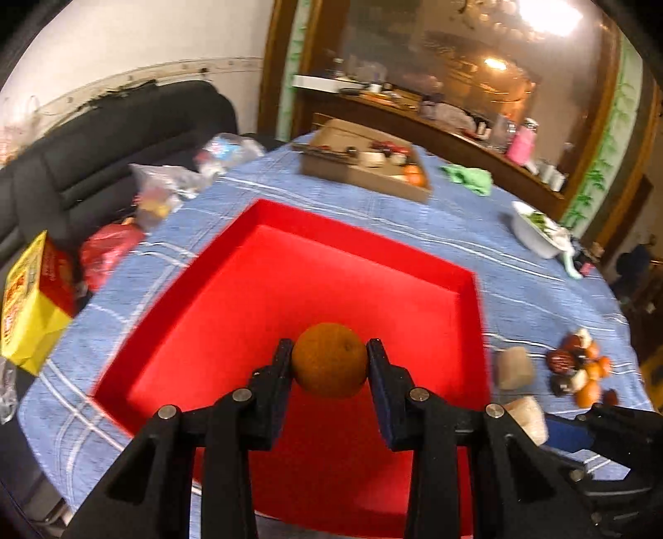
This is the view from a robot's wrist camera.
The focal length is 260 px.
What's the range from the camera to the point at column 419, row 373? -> About 7.1 inches.
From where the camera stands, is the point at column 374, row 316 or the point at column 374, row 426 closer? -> Pretty sure it's the point at column 374, row 426.
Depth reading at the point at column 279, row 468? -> It's roughly 4.6 inches from the lens.
